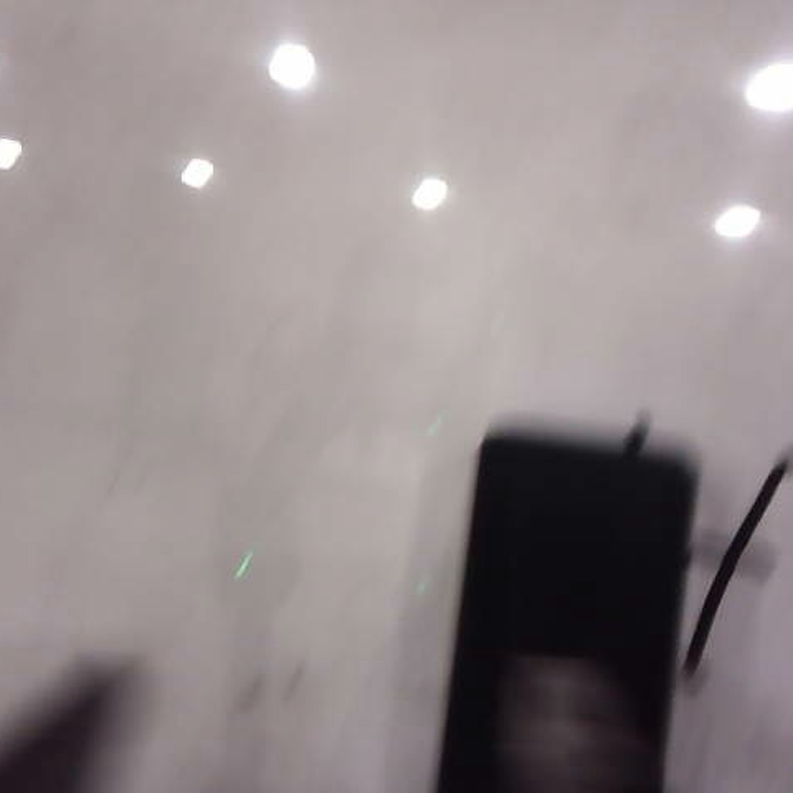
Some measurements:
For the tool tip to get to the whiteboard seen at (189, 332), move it 2.2 inches left, 0.2 inches up and 5.6 inches forward.
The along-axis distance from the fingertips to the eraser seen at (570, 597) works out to 2.1 inches.
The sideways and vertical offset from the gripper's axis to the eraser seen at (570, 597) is 2.0 inches right and 1.0 inches down.
